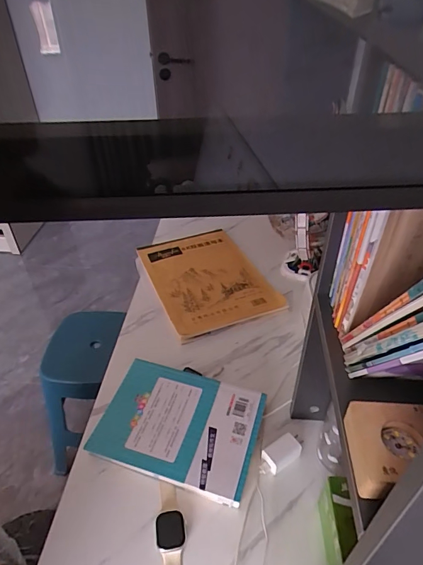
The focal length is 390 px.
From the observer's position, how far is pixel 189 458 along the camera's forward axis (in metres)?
0.593

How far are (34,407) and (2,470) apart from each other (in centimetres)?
26.1

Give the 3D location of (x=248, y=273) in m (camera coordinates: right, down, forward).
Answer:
(0.093, -0.021, 0.981)

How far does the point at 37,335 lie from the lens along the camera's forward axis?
2.026m

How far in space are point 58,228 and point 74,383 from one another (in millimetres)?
1796

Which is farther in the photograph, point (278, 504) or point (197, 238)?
point (197, 238)

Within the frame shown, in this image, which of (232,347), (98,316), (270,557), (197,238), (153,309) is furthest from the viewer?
(98,316)

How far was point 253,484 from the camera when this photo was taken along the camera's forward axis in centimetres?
58.6

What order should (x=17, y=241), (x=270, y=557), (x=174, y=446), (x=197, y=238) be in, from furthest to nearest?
1. (x=17, y=241)
2. (x=197, y=238)
3. (x=174, y=446)
4. (x=270, y=557)

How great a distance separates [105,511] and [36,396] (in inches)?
48.82

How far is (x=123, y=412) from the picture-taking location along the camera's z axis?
65.6cm

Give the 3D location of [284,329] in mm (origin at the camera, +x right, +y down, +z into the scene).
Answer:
(158, 102, 843)

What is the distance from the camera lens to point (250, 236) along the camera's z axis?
4.026 ft

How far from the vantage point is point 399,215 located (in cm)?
32.4

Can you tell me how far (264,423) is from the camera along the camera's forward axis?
0.675m

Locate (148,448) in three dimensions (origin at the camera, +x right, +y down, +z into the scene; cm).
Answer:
(-9.8, 25.8, 60.4)

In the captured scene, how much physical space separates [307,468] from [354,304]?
0.346 meters

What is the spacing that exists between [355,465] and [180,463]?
0.348 m

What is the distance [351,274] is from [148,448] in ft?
1.362

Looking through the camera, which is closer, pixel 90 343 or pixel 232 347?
pixel 232 347

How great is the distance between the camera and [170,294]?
93.4 centimetres

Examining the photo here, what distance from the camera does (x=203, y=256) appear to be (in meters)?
1.032

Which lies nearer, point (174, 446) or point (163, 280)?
point (174, 446)
